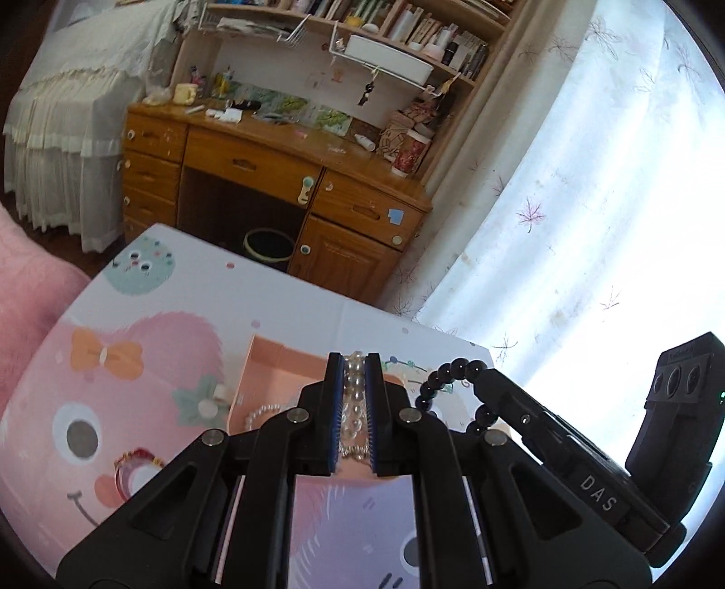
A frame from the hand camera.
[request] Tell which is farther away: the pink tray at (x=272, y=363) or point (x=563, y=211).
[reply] Point (x=563, y=211)
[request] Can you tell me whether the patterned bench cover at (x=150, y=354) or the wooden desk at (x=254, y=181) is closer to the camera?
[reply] The patterned bench cover
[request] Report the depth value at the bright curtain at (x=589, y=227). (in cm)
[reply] Approx. 32.9 centimeters
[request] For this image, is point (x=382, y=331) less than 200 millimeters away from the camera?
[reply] No
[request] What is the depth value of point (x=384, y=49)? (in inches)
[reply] Approx. 27.3 inches
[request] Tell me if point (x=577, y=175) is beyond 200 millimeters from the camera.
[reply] Yes
